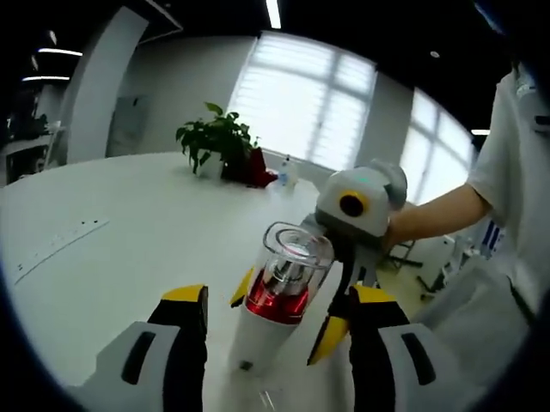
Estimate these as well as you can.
(1) Compute the depth of the white pump bottle @ 274,320 in camera coordinates. Answer in meters.
Solution: It's roughly 0.08 metres from the lens.
(2) Determine the distance from pixel 356,238 to pixel 271,95. Answer in meters.
Solution: It comes to 2.40 metres.
(3) From the camera's point of view, is pixel 204,163 more than 1 metre away? Answer yes or no.
Solution: No
(4) i need the depth for pixel 130,185
Answer in meters.
Solution: Close to 0.44 metres.
(5) Please compare pixel 271,95 and pixel 356,238 and say which is nearer to the camera.
Solution: Pixel 356,238 is the nearer one.
(6) Please report the distance between the lens and pixel 155,148. Answer in meters.
Solution: 2.23 metres from the camera.
(7) Quick one: depth of pixel 345,151 (meters)?
Solution: Around 2.20 metres.
(8) What's the depth of pixel 200,113 in this frame (meters)?
Solution: It's about 2.12 metres away.
